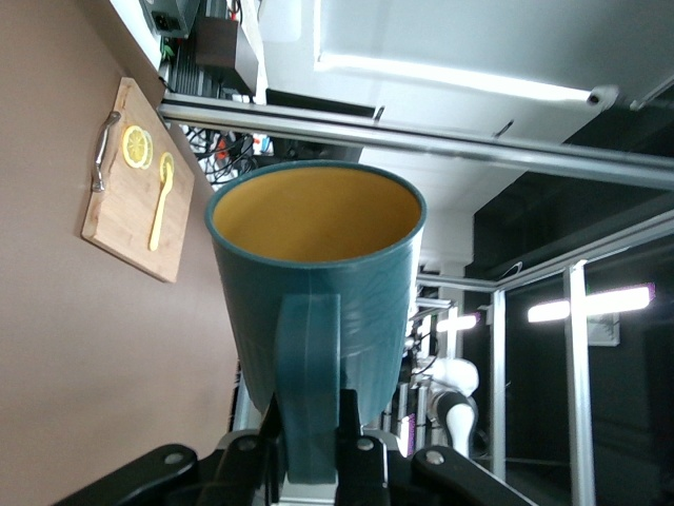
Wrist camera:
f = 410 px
On screen, must the handle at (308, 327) move down or up to reach the cup? Answer: Up.
Is the cup a place that the handle reaches by moving closer to the camera or farther from the camera? Answer: Farther.
Does the handle measure less than 2 inches in width? Answer yes or no. Answer: Yes.
